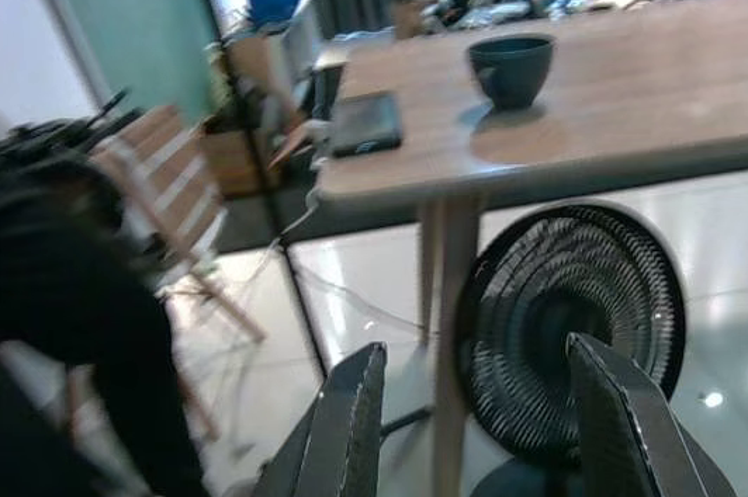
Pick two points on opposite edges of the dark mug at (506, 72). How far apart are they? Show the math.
True span: about 7.2 cm
Endpoints: (474, 72), (547, 72)
Apparent span = 547 - 474 = 73 px
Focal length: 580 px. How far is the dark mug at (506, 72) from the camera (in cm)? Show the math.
Depth = focal length * true span / apparent span = 580 * 7.2 / 73 = 57.2 cm
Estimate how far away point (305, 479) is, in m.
0.072
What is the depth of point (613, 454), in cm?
8.3
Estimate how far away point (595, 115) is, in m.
0.558
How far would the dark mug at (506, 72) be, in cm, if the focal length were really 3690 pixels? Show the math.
Depth = focal length * true span / apparent span = 3690 * 7.2 / 73 = 363.9 cm
